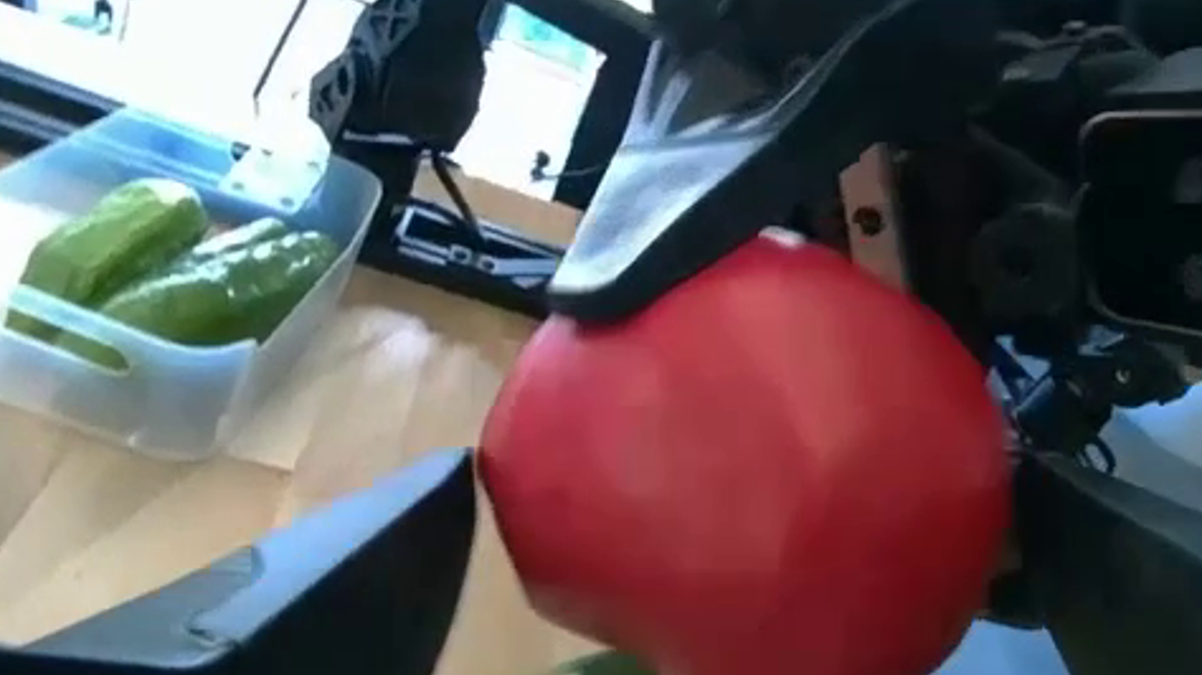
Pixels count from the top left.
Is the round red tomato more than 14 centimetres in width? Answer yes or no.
No.
